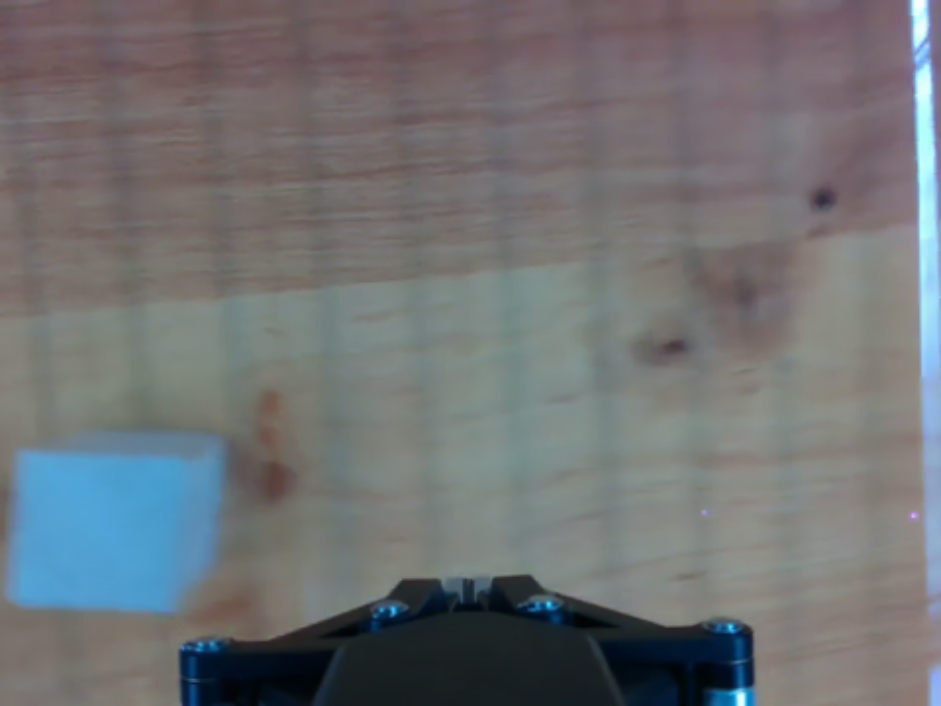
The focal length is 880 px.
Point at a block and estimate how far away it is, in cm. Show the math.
Location: (118, 491)
Edges: (10, 517), (218, 524)
Span in the image = sqrt((218 - 10)**2 + (524 - 517)**2) = 208 px
Physical span ~ 8.1 cm
Distance from the camera = focal length * physical span / span in the image = 880 * 8.1 / 208 = 34.3 cm
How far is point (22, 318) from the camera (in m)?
0.379
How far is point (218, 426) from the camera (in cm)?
38.7
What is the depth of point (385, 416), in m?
0.392
